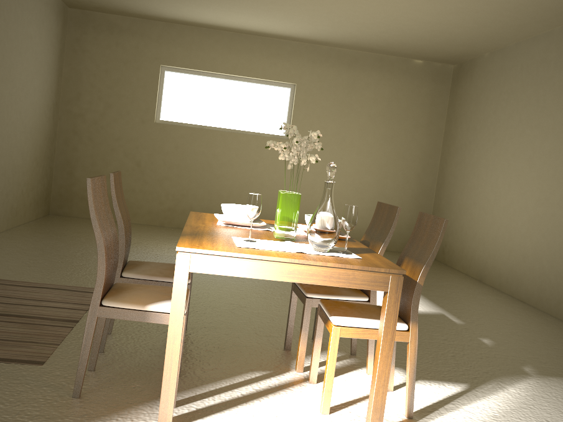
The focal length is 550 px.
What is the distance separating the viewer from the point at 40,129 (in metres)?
7.18

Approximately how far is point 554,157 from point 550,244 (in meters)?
0.90

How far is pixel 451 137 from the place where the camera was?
27.3 feet

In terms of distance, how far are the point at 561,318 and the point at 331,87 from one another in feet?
15.0

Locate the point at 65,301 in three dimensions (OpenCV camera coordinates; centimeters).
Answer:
(-156, 65, 396)

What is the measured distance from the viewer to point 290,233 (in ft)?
9.51

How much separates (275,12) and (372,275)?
202 inches

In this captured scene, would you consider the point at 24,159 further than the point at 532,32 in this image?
Yes

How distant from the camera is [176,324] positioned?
7.66 feet

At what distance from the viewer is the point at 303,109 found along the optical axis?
834 cm

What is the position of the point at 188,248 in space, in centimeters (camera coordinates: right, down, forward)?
(-39, 16, 230)

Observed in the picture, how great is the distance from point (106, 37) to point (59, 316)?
17.8ft

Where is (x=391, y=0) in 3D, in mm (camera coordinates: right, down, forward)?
(1146, -2193, 5731)

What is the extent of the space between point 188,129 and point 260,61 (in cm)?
148

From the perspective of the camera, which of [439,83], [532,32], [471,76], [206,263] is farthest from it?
[439,83]

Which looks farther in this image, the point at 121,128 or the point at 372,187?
the point at 372,187

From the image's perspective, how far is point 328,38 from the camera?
7.79 meters

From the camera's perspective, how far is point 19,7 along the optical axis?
5.95 m

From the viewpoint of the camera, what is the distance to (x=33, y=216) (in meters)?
7.33

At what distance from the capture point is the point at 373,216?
3.57 meters

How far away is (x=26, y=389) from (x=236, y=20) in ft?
19.5

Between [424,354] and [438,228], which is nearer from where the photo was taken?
[438,228]

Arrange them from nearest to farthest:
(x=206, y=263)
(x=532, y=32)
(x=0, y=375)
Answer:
(x=206, y=263) → (x=0, y=375) → (x=532, y=32)
